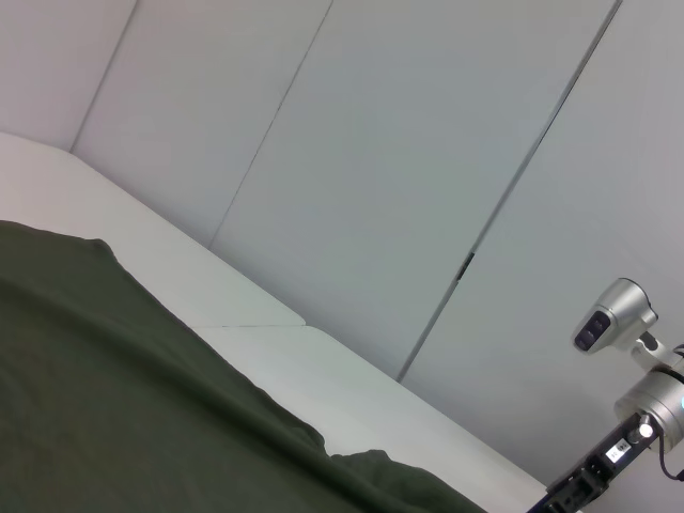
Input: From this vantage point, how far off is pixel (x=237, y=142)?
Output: 40.7 inches, roughly.
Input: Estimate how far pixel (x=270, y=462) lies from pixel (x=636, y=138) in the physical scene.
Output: Around 23.7 inches, point to point.
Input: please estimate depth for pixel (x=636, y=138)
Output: 31.6 inches or so.
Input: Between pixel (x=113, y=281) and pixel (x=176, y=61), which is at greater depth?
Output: The more distant is pixel (x=176, y=61).
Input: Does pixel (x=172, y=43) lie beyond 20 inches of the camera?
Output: Yes
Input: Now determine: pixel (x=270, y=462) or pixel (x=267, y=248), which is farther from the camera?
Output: pixel (x=267, y=248)
